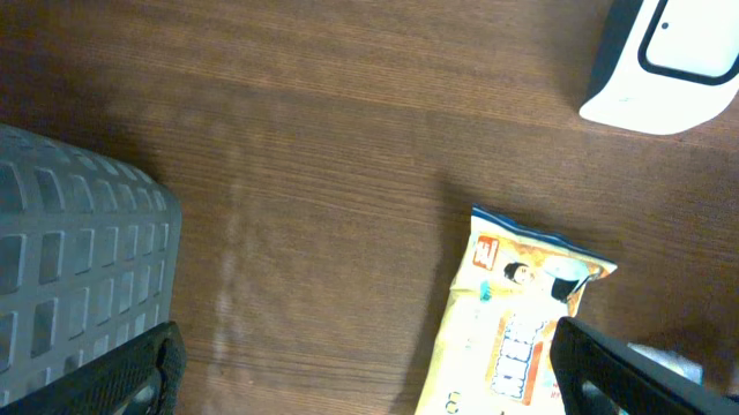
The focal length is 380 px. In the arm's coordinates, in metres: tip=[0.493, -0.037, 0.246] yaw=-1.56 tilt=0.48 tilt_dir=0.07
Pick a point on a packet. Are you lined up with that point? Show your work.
Packet: at (524, 274)
Going straight down, the gripper lands at: (378, 251)
Gap right in the picture ≈ 0.122 m
Gap up in the picture ≈ -0.015 m
Picture right, in the arm's axes = (cos(yaw), sin(yaw)) = (cos(-1.56), sin(-1.56)) = (0.011, -1.000)
Picture up, in the arm's axes = (-sin(yaw), cos(yaw)) = (1.000, 0.011)
Move = gap right × picture right + gap up × picture up = 0.122 × (0.011, -1.000) + (-0.015) × (1.000, 0.011) = (-0.014, -0.122) m
New position = tip + move = (0.493, -0.037) + (-0.014, -0.122) = (0.479, -0.159) m
Distance to move = √((-0.014)² + (-0.122)²) = 0.123 m
Lined up (within 0.02 m)? 0.123 ≥ 0.02, so no
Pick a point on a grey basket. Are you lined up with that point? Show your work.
Grey basket: at (90, 219)
Going straight down, the gripper lands at: (378, 251)
Gap right in the picture ≈ -0.159 m
Gap up in the picture ≈ 0.028 m
Picture right, in the arm's axes = (cos(yaw), sin(yaw)) = (cos(-1.56), sin(-1.56)) = (0.011, -1.000)
Picture up, in the arm's axes = (-sin(yaw), cos(yaw)) = (1.000, 0.011)
Move = gap right × picture right + gap up × picture up = -0.159 × (0.011, -1.000) + 0.028 × (1.000, 0.011) = (0.026, 0.159) m
New position = tip + move = (0.493, -0.037) + (0.026, 0.159) = (0.519, 0.122) m
Distance to move = √(0.026² + 0.159²) = 0.161 m
Lined up (within 0.02 m)? 0.161 ≥ 0.02, so no
